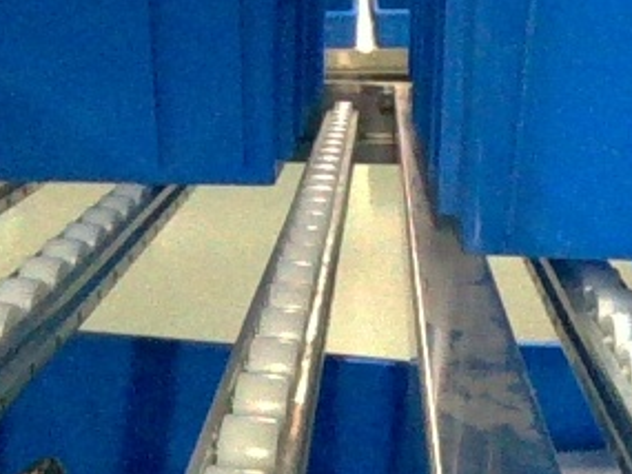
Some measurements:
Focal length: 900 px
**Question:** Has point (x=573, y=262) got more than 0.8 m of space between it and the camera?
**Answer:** no

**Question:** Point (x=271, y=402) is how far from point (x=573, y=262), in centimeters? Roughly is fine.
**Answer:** 23 cm

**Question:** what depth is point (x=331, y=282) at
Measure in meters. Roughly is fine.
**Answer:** 0.53 m

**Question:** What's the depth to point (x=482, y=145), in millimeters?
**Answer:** 425 mm

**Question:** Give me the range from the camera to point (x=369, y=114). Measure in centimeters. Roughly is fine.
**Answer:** 109 cm

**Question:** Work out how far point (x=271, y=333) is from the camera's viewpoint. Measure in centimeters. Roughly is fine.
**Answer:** 43 cm

